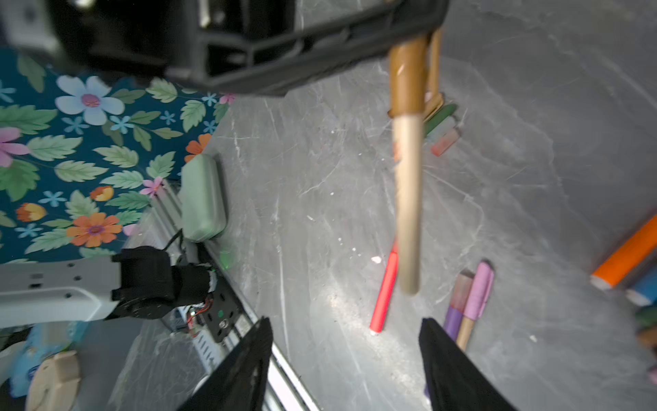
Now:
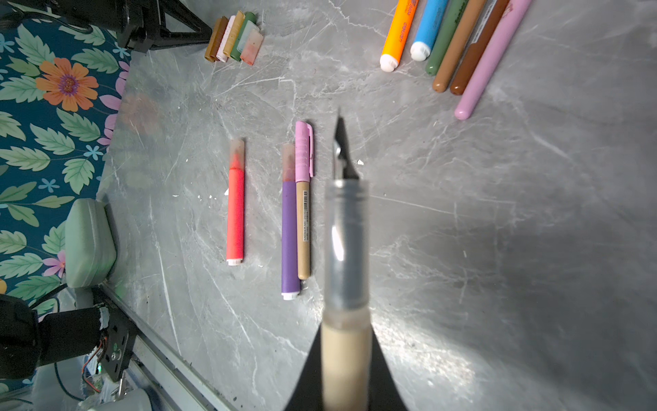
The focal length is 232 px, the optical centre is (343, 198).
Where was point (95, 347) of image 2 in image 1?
[201, 303]
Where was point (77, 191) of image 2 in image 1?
[186, 129]
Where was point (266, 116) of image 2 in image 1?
[441, 221]
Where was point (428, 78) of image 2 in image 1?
[633, 321]
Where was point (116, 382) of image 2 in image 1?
[217, 343]
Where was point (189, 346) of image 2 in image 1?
[301, 360]
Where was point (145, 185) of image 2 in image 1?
[273, 181]
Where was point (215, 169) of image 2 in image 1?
[366, 228]
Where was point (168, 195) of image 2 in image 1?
[301, 211]
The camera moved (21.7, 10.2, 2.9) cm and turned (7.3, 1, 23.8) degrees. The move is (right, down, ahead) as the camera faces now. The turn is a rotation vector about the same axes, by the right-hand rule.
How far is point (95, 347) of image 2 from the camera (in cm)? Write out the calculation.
In image 1: (201, 303)
Lens distortion: small, but non-square pixels can throw off triangulation
Depth ≈ 34.8 cm
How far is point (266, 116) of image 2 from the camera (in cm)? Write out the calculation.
In image 1: (441, 221)
Lens distortion: small
With the camera's turn undone = (441, 221) rotated by (-7.3, -1, -23.8) degrees = (444, 209)
Parallax in x = 444 − 266 = 178 px
Pixels from centre = 444 − 343 = 101 px
Depth = (focal length × move right − pixels from centre × move ahead) ÷ parallax = (232 × 21.7 − 101 × 2.9) ÷ 178 = (5034.4 − 292.9) ÷ 178 = 4741.5 ÷ 178 = 26.6 cm
